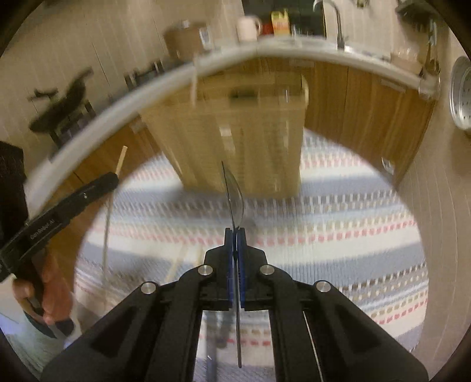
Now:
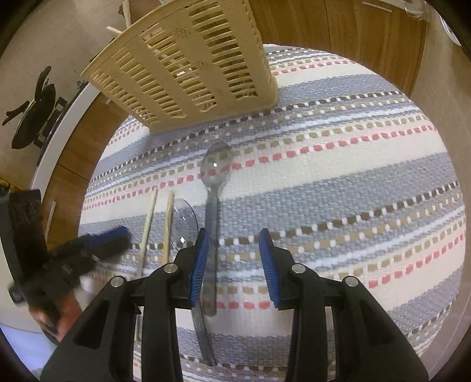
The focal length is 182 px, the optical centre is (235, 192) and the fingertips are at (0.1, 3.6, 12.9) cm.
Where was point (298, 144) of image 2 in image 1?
[308, 233]
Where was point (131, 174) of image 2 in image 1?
[158, 219]
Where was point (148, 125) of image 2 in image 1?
[184, 181]
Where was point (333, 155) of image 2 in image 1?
[331, 245]
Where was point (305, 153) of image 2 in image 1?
[311, 241]
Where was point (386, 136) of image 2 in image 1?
[372, 232]
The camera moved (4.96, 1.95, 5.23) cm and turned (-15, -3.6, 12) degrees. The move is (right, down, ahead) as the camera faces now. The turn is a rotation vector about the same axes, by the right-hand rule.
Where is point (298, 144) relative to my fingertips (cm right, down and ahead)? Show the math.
Same point in image 1: (308, 233)
Lens distortion: too large to triangulate
Estimated depth ≈ 15.8 cm
Right of the camera ≈ 5.9 cm
Down from the camera ≈ -4.5 cm
Offset = (right, down, depth) − fingertips = (5.9, -4.5, 15.8) − (0.1, 3.6, 12.9) = (5.8, -8.1, 2.9) cm
Between the fingers? no
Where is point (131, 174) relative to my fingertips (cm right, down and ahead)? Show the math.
Same point in image 1: (158, 219)
Lens distortion: too large to triangulate
Estimated depth ≈ 23.1 cm
Right of the camera ≈ -15.1 cm
Down from the camera ≈ -2.5 cm
Offset = (right, down, depth) − fingertips = (-15.1, -2.5, 23.1) − (0.1, 3.6, 12.9) = (-15.2, -6.1, 10.2) cm
Between the fingers? no
